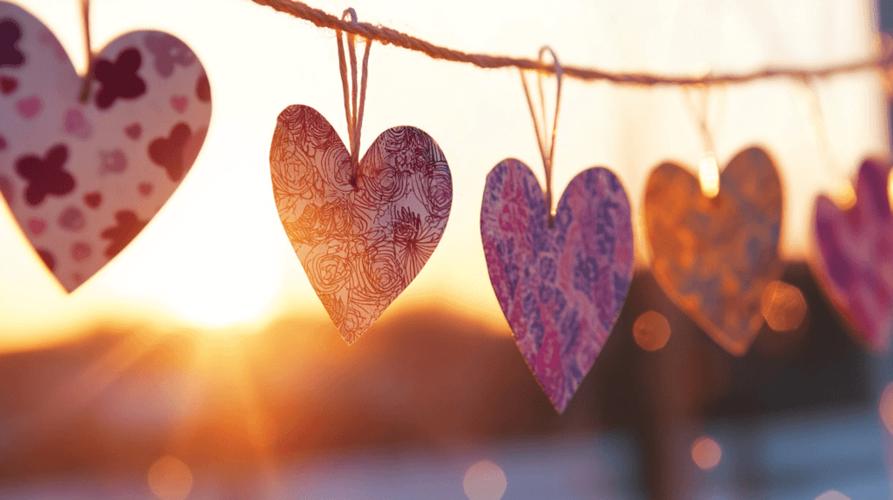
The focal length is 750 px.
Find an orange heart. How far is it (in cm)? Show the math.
Position in the image: (718, 244)
Edge pixels: (723, 347), (732, 158)
Size in the image = √((732 - 723)² + (347 - 158)²) = 189 px
Real size ≈ 7.1 cm
Depth = focal length × real size / size in the image = 750 × 7.1 / 189 = 28.2 cm
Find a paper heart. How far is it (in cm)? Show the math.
Position in the image: (557, 267)
Edge pixels: (523, 164), (562, 410)
Size in the image = √((562 - 523)² + (410 - 164)²) = 249 px
Real size ≈ 7.7 cm
Depth = focal length × real size / size in the image = 750 × 7.7 / 249 = 23.2 cm
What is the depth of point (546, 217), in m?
0.23
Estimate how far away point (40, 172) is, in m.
0.17
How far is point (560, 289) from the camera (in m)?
0.23
